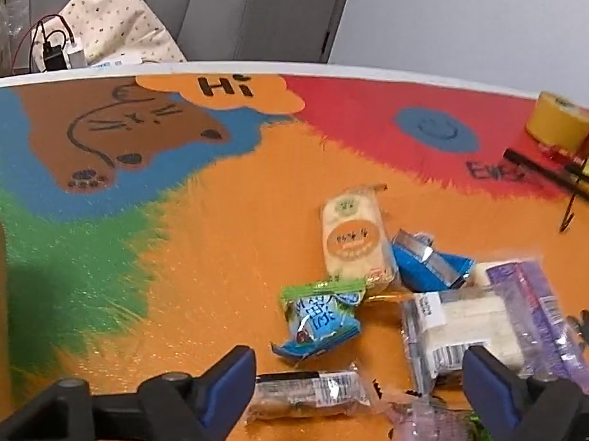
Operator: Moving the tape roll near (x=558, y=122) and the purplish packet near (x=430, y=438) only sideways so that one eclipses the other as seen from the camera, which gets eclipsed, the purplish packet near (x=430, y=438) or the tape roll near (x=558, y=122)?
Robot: the tape roll
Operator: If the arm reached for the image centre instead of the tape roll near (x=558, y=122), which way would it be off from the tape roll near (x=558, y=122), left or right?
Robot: left
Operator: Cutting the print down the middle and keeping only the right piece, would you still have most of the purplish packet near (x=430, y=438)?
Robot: yes
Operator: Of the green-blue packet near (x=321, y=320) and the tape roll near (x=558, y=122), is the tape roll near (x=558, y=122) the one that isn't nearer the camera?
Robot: yes
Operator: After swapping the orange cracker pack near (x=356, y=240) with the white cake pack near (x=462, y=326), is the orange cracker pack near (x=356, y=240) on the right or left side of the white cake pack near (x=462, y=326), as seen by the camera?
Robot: right
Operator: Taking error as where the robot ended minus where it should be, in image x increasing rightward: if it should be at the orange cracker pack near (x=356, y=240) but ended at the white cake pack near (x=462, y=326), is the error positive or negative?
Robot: positive
